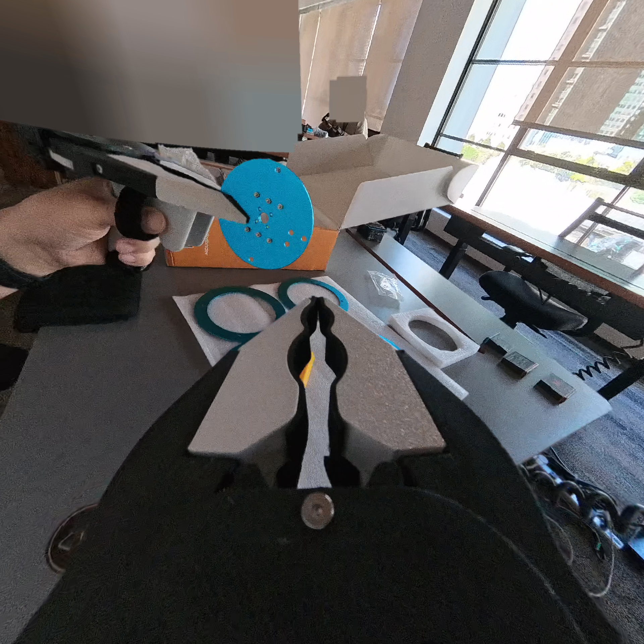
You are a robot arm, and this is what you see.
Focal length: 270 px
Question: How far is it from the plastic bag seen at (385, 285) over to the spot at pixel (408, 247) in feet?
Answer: 9.7

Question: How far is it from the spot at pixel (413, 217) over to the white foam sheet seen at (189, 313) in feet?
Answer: 7.0

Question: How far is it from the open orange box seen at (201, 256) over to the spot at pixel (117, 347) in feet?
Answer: 0.6

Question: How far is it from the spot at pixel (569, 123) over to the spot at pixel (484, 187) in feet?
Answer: 2.9

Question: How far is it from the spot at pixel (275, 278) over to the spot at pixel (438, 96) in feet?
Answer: 15.1

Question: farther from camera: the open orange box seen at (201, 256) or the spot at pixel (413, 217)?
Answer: spot at pixel (413, 217)

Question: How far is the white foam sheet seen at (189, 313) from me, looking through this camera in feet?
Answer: 1.1

